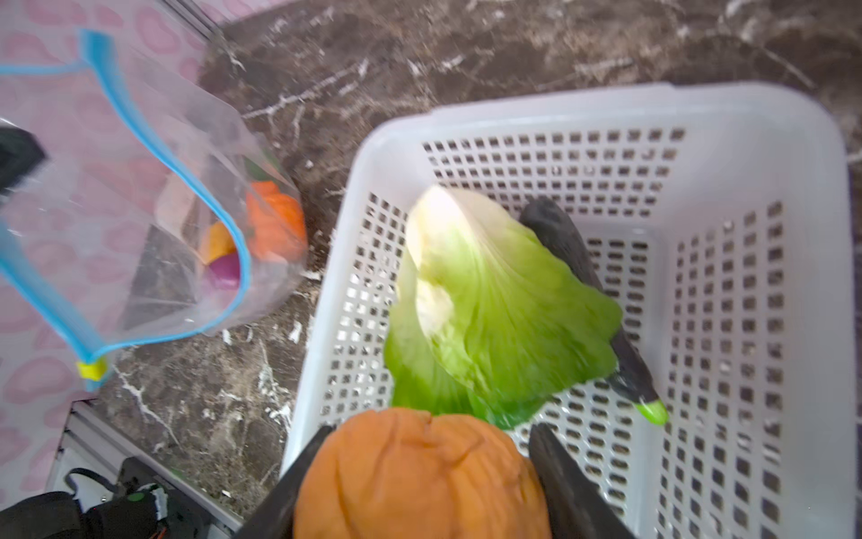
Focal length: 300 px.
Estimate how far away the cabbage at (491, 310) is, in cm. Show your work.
True size: about 13.6 cm
Opposite edges: (397, 293), (614, 333)
Apparent size = sqrt((614 - 397)^2 + (333 - 293)^2) = 221 px
Depth = focal length * true size / apparent size = 300 * 13.6 / 221 = 18.5 cm
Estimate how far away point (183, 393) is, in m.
0.430
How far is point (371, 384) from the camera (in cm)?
25.7
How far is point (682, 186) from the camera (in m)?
0.192
